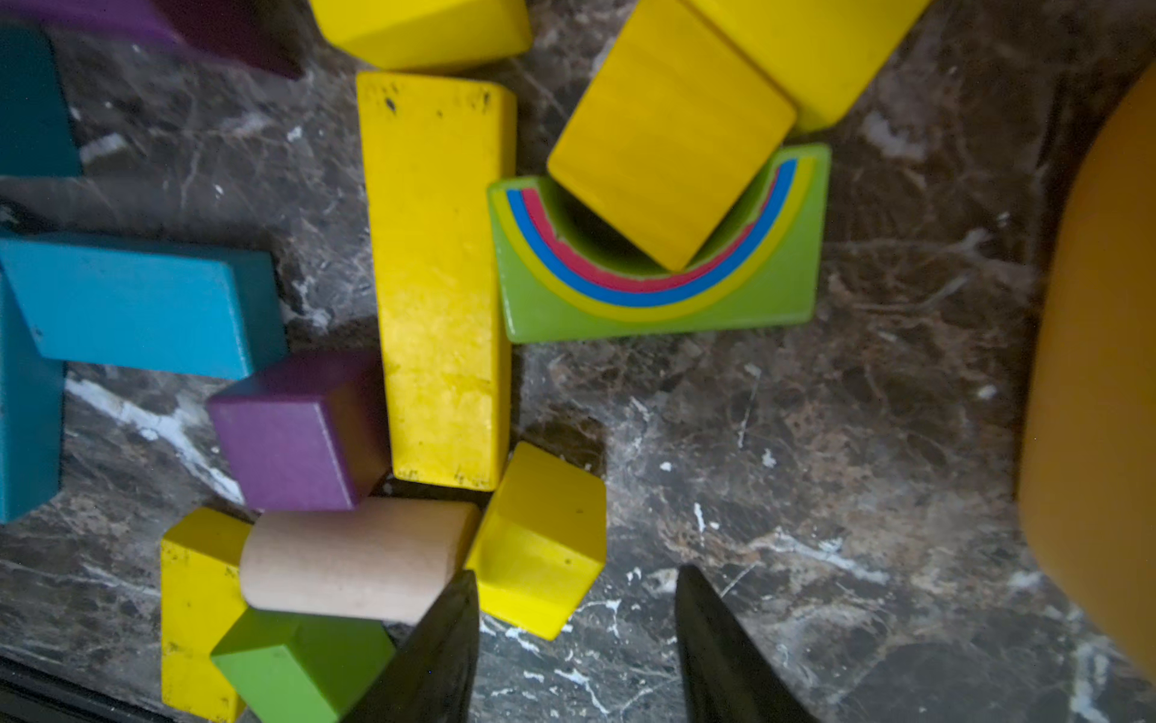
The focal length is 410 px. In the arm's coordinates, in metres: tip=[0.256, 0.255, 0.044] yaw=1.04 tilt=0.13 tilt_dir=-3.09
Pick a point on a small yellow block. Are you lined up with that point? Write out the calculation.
Small yellow block: at (536, 558)
Where the gripper would land: (579, 574)
Error right in the picture ≈ -0.011 m
Error up in the picture ≈ 0.004 m
Picture right, in the arm's axes = (cos(yaw), sin(yaw)) = (cos(1.04), sin(1.04)) = (0.506, 0.862)
Picture up, in the arm's axes = (-sin(yaw), cos(yaw)) = (-0.862, 0.506)
Move = error right · picture right + error up · picture up = -0.011 · (0.506, 0.862) + 0.004 · (-0.862, 0.506) = (-0.009, -0.007) m
Goal = tip + move = (0.256, 0.255) + (-0.009, -0.007) = (0.247, 0.248) m
Length of the move = √((-0.009)² + (-0.007)²) = 0.011 m
Lined up (within 0.02 m)? 0.011 < 0.02, so yes
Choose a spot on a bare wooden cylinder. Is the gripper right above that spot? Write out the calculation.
Bare wooden cylinder: at (371, 563)
Where the gripper would land: (579, 574)
Error right in the picture ≈ -0.057 m
Error up in the picture ≈ -0.006 m (measured in the arm's xy plane; from this camera angle, the point appears above the landing spot)
Picture right, in the arm's axes = (cos(yaw), sin(yaw)) = (cos(1.04), sin(1.04)) = (0.506, 0.862)
Picture up, in the arm's axes = (-sin(yaw), cos(yaw)) = (-0.862, 0.506)
Move = error right · picture right + error up · picture up = -0.057 · (0.506, 0.862) + (-0.006) · (-0.862, 0.506) = (-0.024, -0.052) m
Goal = tip + move = (0.256, 0.255) + (-0.024, -0.052) = (0.232, 0.203) m
Length of the move = √((-0.024)² + (-0.052)²) = 0.057 m
Lined up (within 0.02 m)? 0.057 ≥ 0.02, so no
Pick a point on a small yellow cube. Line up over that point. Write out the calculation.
Small yellow cube: at (435, 36)
Where the gripper would land: (579, 574)
Error right in the picture ≈ -0.025 m
Error up in the picture ≈ 0.105 m
Picture right, in the arm's axes = (cos(yaw), sin(yaw)) = (cos(1.04), sin(1.04)) = (0.506, 0.862)
Picture up, in the arm's axes = (-sin(yaw), cos(yaw)) = (-0.862, 0.506)
Move = error right · picture right + error up · picture up = -0.025 · (0.506, 0.862) + 0.105 · (-0.862, 0.506) = (-0.103, 0.032) m
Goal = tip + move = (0.256, 0.255) + (-0.103, 0.032) = (0.153, 0.287) m
Length of the move = √((-0.103)² + 0.032²) = 0.108 m
Lined up already (within 0.02 m)? 0.108 ≥ 0.02, so no
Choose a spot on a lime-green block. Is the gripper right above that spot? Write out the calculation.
Lime-green block: at (303, 666)
Where the gripper would land: (579, 574)
Error right in the picture ≈ -0.084 m
Error up in the picture ≈ -0.043 m
Picture right, in the arm's axes = (cos(yaw), sin(yaw)) = (cos(1.04), sin(1.04)) = (0.506, 0.862)
Picture up, in the arm's axes = (-sin(yaw), cos(yaw)) = (-0.862, 0.506)
Move = error right · picture right + error up · picture up = -0.084 · (0.506, 0.862) + (-0.043) · (-0.862, 0.506) = (-0.005, -0.094) m
Goal = tip + move = (0.256, 0.255) + (-0.005, -0.094) = (0.251, 0.161) m
Length of the move = √((-0.005)² + (-0.094)²) = 0.094 m
Lined up (within 0.02 m)? 0.094 ≥ 0.02, so no
